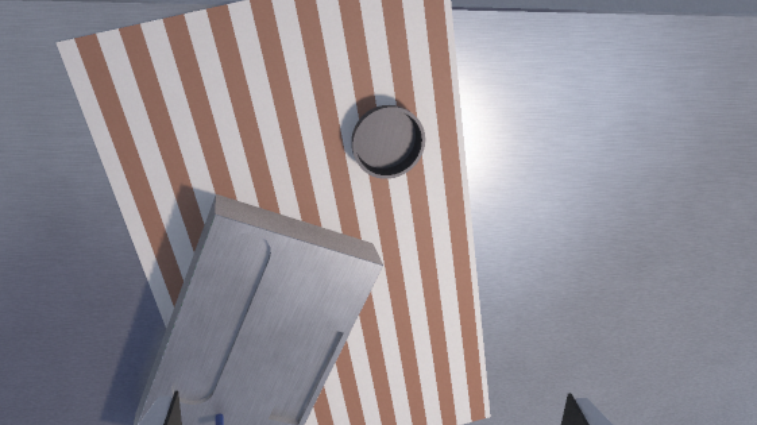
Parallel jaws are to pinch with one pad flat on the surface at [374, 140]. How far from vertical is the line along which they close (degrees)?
About 0°
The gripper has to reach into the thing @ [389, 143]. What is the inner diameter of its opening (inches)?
About 1.9 in
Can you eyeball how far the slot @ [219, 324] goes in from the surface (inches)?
About 0.2 in
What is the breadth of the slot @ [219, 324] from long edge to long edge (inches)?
About 1.3 in
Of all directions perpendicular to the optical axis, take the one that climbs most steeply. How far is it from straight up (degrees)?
About 62°
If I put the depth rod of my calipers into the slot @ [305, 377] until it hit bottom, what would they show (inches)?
About 0.2 in
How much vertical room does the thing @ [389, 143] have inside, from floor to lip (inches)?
About 0.5 in
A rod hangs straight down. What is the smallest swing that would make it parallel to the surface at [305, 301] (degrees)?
About 90°
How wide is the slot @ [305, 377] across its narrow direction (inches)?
About 1.1 in
